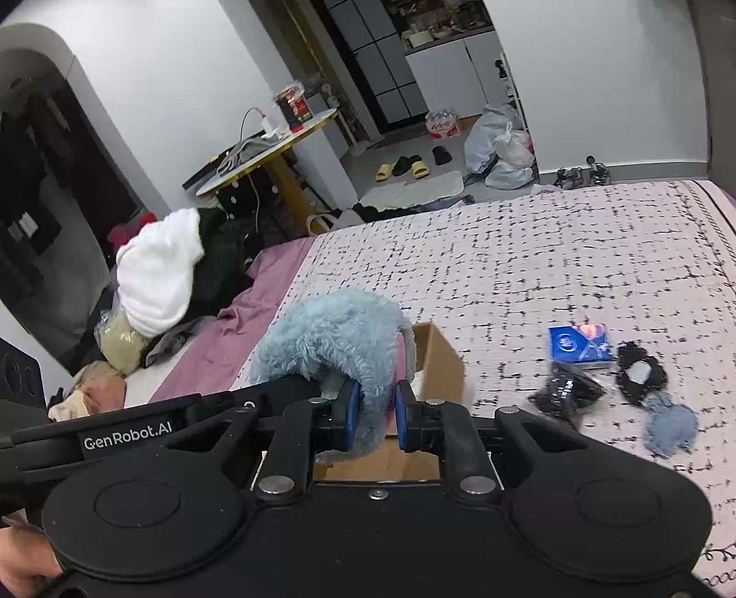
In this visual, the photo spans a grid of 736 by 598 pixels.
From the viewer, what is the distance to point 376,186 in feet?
7.12

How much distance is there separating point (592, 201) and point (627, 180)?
39.68 inches

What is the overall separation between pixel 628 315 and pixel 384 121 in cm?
332.5

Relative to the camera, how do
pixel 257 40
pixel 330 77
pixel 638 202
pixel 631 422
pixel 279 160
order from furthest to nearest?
pixel 330 77 → pixel 257 40 → pixel 279 160 → pixel 638 202 → pixel 631 422

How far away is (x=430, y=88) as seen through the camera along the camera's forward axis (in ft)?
7.43

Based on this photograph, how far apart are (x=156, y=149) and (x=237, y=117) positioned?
1.561 ft

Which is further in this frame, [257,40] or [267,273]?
[257,40]

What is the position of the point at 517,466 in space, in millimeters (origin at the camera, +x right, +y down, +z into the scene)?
(32, 37, 68)

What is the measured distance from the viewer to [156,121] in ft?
4.17

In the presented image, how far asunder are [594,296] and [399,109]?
3.19 meters

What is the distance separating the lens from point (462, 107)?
7.571ft

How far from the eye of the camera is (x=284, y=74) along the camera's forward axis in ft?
5.13

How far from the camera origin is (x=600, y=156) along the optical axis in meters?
1.20

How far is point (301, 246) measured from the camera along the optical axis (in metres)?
0.87

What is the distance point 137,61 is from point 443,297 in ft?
6.09

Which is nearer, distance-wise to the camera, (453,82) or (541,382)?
(541,382)

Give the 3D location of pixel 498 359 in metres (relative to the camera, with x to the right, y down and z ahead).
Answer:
(0.142, 0.065, 0.385)

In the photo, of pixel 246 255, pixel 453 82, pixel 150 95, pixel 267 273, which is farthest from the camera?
pixel 453 82

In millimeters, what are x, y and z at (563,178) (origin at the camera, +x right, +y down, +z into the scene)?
(769, -523, 1212)

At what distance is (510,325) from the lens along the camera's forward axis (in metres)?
0.41

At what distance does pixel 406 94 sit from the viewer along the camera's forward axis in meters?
2.81

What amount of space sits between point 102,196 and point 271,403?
2.95 meters

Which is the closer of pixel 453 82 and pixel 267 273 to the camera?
pixel 267 273
